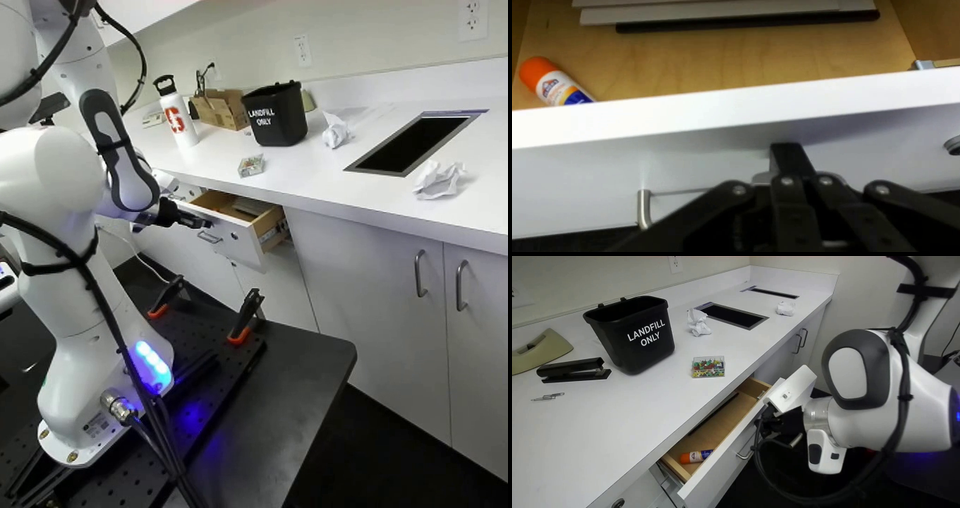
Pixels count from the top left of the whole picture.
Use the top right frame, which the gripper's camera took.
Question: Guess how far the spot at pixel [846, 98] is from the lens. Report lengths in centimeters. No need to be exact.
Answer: 15 cm

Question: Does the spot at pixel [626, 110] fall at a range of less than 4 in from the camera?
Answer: no

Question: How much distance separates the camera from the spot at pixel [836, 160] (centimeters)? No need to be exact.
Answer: 19 cm

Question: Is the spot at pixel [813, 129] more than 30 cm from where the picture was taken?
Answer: no

